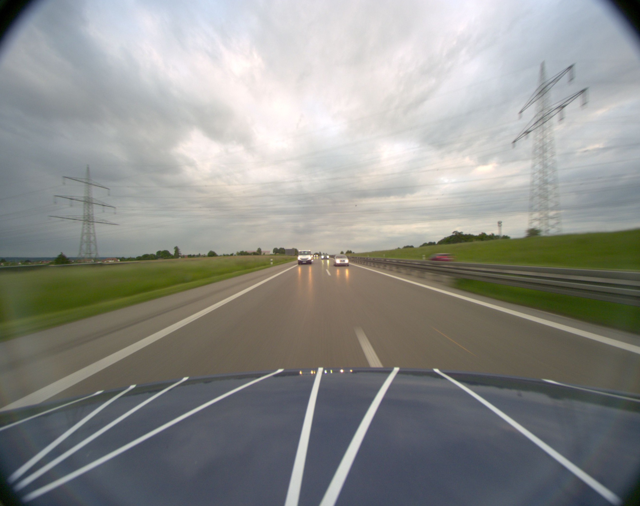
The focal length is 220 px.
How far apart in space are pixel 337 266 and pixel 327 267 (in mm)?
1103

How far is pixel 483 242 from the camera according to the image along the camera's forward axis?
4499cm

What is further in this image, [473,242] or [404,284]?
[473,242]

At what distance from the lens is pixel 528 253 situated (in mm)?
28135

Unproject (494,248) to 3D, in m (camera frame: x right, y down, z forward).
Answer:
(28.42, -1.17, 36.83)

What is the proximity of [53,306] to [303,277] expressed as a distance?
11285 mm

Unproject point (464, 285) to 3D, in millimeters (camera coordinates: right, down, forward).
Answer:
(6129, 1302, 9592)

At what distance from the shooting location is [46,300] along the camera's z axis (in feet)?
23.6

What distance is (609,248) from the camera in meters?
21.8

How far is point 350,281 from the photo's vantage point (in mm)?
12685

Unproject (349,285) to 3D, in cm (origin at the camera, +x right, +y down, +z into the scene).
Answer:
(144, 149, 1133)

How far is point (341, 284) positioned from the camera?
1142 cm

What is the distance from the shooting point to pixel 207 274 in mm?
17343

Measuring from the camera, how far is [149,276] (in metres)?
13.4

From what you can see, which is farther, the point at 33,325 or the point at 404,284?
the point at 404,284

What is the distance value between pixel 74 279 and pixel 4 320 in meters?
6.95

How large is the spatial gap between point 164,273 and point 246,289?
736 cm

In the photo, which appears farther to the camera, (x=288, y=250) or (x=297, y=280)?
(x=288, y=250)

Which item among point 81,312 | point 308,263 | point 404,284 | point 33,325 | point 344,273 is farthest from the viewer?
point 308,263

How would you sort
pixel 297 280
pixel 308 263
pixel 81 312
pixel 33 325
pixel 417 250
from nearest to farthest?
pixel 33 325 → pixel 81 312 → pixel 297 280 → pixel 308 263 → pixel 417 250

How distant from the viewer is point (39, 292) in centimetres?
785

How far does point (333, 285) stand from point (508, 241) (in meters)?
43.3

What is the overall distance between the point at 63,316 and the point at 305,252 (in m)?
29.1
